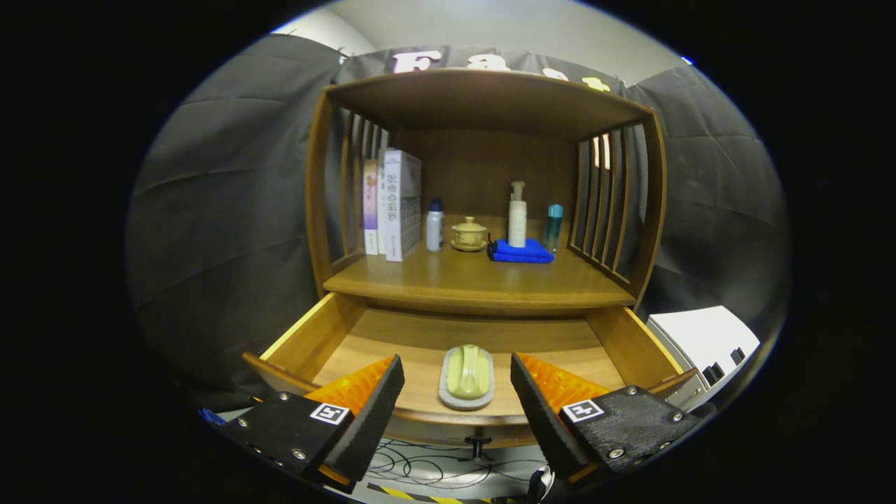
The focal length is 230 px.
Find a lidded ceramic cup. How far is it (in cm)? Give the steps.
Position in the image: (469, 234)
Opposite edges: (451, 233), (486, 235)
Span in the image = √((486 - 451)² + (235 - 233)²) = 35 px
Actual span ≈ 8.2 cm
Depth = focal length · actual span / span in the image = 230 · 8.2 / 35 = 53.9 cm
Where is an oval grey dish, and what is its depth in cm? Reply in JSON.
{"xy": [453, 399], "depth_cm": 24.1}
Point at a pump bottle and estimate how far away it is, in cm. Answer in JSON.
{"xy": [516, 215], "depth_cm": 53.5}
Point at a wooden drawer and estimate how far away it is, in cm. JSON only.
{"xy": [315, 336], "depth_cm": 27.3}
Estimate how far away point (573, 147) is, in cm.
52.4
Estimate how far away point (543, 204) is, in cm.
60.0
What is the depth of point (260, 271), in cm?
63.0
